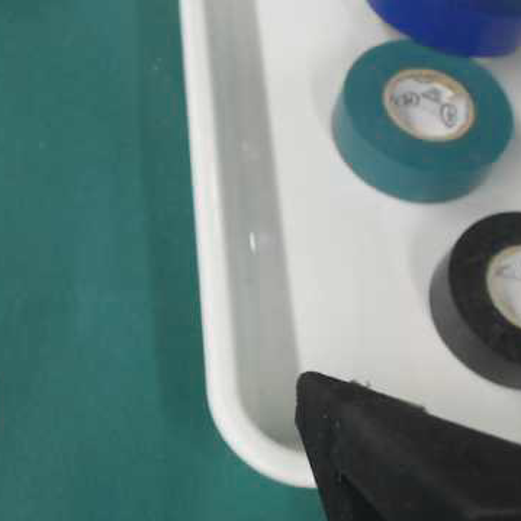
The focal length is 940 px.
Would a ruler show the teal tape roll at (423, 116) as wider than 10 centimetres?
No

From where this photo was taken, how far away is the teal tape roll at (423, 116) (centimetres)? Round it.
38 centimetres

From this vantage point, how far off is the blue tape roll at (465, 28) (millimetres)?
396 millimetres

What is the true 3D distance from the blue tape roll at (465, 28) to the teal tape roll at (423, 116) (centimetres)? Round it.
5 centimetres

